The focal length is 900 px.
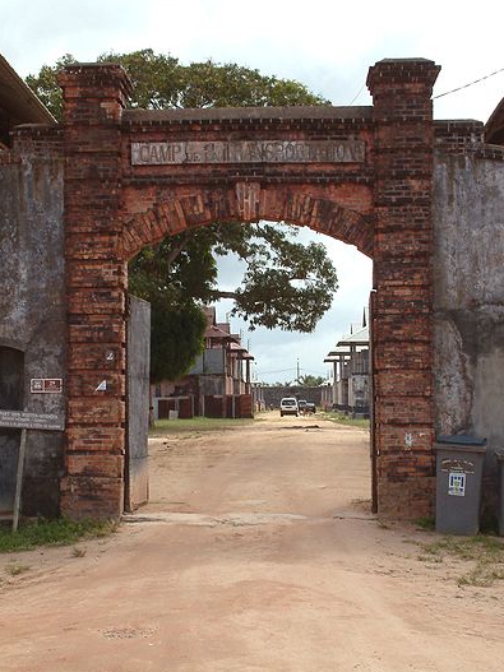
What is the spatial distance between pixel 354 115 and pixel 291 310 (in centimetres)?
2315

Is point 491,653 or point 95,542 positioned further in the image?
point 95,542

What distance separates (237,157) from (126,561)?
224 inches

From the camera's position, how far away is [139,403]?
13241 millimetres

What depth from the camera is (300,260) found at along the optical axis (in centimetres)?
3446

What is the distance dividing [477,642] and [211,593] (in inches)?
92.1

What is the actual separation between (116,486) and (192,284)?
23.1m

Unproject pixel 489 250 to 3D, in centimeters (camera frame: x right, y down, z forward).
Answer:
(322, -116, 1222)

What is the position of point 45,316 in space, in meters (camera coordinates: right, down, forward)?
(-2.81, -0.26, 12.31)

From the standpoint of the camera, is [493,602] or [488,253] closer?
[493,602]

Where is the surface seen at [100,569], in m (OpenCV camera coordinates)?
(-1.57, 2.41, 9.35)

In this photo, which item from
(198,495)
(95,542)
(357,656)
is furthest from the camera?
(198,495)

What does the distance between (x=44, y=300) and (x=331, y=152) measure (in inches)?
174

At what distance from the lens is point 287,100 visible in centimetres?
2856

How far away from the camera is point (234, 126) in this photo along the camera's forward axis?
40.7 feet

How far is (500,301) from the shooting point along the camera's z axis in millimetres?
12152

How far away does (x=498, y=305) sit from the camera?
12145 mm

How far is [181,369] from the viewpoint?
116ft

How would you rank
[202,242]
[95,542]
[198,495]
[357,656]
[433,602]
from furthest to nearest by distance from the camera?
[202,242] > [198,495] > [95,542] > [433,602] > [357,656]

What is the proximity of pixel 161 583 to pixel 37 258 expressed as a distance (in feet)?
18.6

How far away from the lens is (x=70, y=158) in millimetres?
12376

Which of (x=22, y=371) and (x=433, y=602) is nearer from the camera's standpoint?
(x=433, y=602)

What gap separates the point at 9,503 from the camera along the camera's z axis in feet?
41.2
